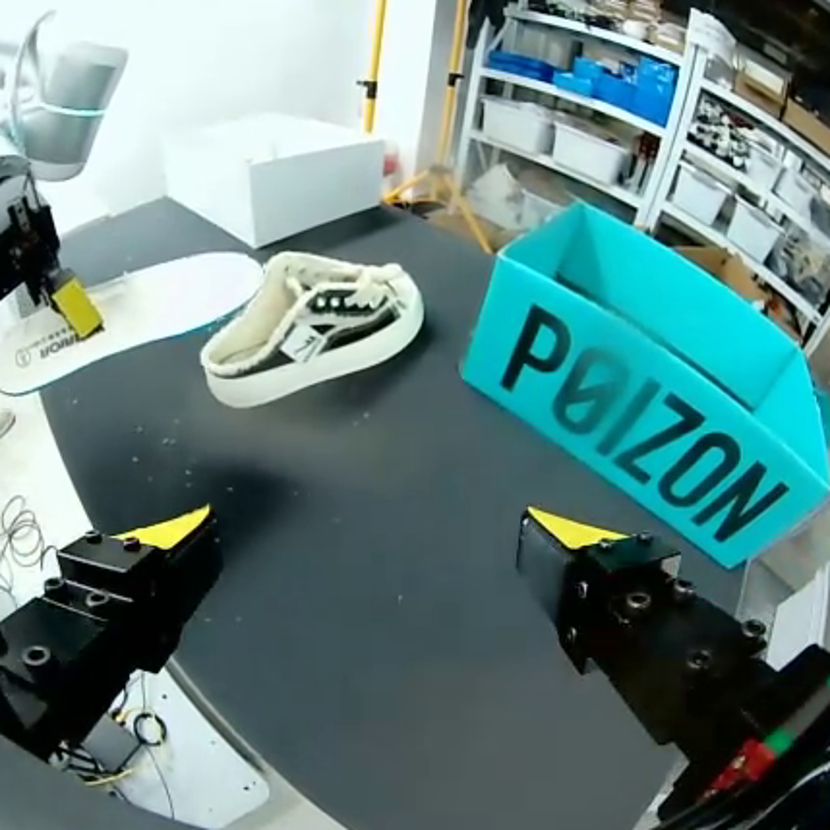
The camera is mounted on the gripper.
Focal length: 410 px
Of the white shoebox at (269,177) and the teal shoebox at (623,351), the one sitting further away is the white shoebox.
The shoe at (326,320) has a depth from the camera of 39 centimetres.
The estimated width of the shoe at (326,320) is 14 centimetres.
